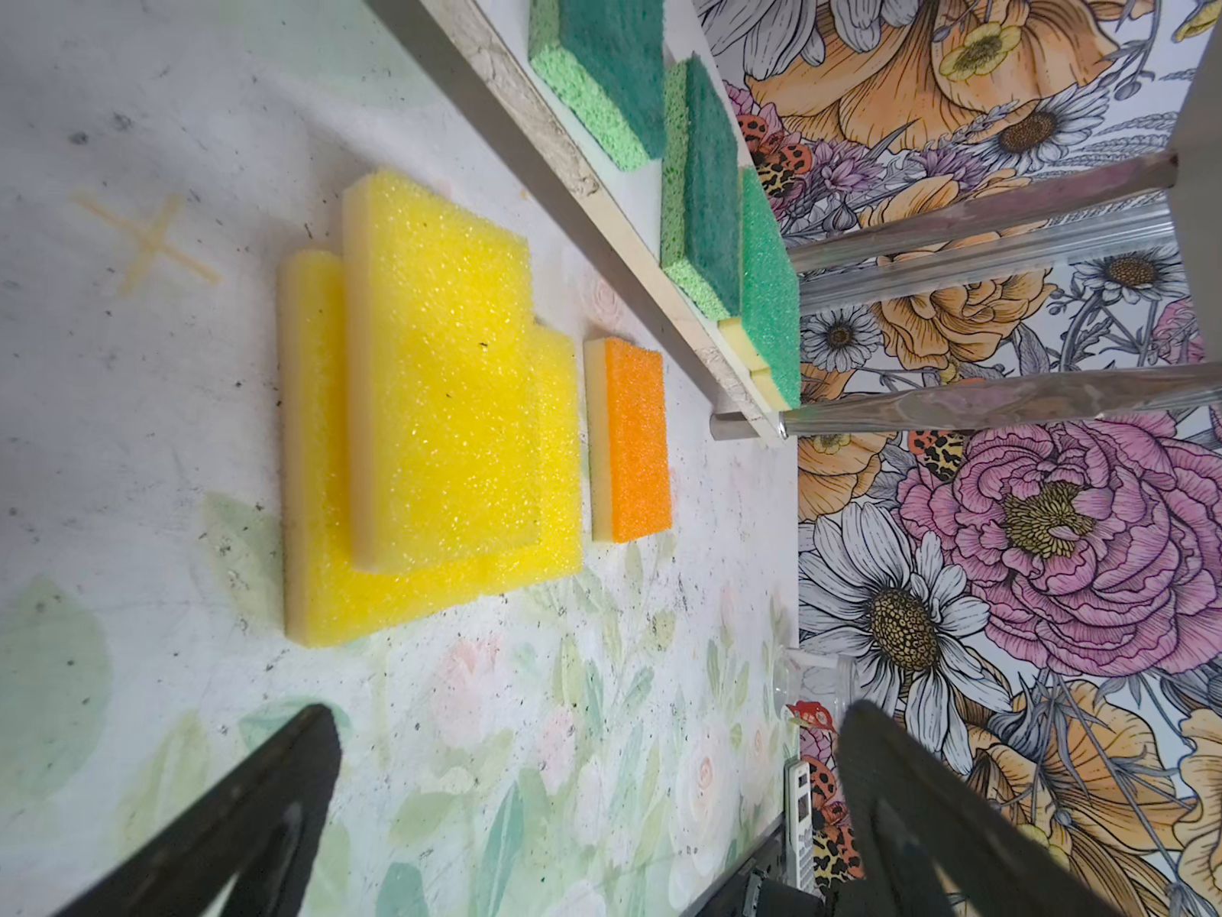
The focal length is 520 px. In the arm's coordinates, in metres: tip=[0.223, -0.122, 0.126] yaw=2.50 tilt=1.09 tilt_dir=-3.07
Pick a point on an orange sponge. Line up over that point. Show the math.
Orange sponge: pixel (635, 440)
Going straight down, the gripper lands at: (269, 654)
Gap right in the picture ≈ 0.195 m
Gap up in the picture ≈ 0.086 m
Picture right, in the arm's axes = (cos(yaw), sin(yaw)) = (cos(2.50), sin(2.50)) = (-0.801, 0.598)
Picture up, in the arm's axes = (-sin(yaw), cos(yaw)) = (-0.598, -0.801)
Move = gap right × picture right + gap up × picture up = 0.195 × (-0.801, 0.598) + 0.086 × (-0.598, -0.801) = (-0.208, 0.048) m
Target = tip + move = (0.223, -0.122) + (-0.208, 0.048) = (0.015, -0.074) m
Length of the move = √((-0.208)² + 0.048²) = 0.213 m
Lined up before the move (within 0.02 m)? 0.213 ≥ 0.02, so no
